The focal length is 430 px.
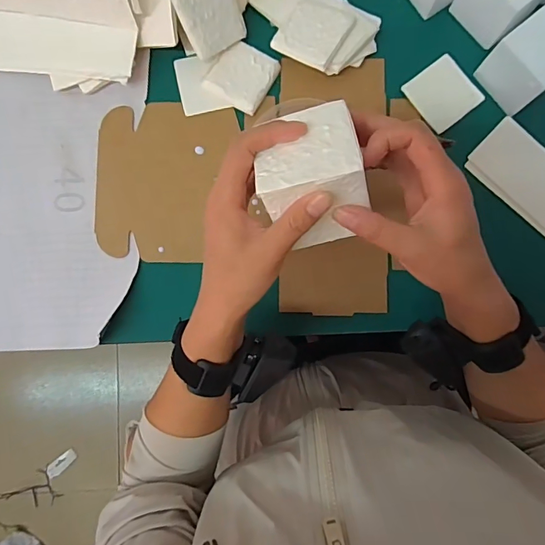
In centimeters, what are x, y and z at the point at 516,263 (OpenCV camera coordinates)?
(27.5, -1.0, 47.8)

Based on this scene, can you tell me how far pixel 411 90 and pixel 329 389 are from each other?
35.7 cm

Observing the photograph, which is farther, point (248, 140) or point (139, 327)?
point (139, 327)

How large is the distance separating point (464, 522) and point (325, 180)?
0.745 ft

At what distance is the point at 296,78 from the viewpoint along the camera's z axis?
48.3 cm

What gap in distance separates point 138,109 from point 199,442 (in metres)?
0.361

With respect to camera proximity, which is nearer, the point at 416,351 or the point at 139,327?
the point at 416,351

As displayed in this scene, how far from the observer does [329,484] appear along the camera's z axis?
0.294 meters

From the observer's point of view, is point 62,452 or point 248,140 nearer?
point 248,140

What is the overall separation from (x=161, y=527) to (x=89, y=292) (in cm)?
25.2

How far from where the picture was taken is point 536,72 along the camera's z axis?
0.422 metres

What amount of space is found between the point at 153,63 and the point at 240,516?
18.19 inches

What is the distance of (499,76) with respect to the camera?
457 mm

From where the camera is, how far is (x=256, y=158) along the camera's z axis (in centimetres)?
29.1

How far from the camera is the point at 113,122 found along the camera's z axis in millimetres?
485

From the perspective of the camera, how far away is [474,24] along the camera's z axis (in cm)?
47.3

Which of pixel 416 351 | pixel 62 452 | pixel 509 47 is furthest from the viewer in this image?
pixel 62 452

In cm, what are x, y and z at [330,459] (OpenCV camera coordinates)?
(4.3, 13.6, 31.0)

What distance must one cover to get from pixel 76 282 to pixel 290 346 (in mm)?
257

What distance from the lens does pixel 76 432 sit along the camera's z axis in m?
1.160

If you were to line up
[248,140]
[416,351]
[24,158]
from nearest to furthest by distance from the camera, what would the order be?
1. [248,140]
2. [416,351]
3. [24,158]

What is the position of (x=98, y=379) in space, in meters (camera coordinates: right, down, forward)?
(-0.478, 0.296, 1.182)

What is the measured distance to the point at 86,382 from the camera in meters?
1.189
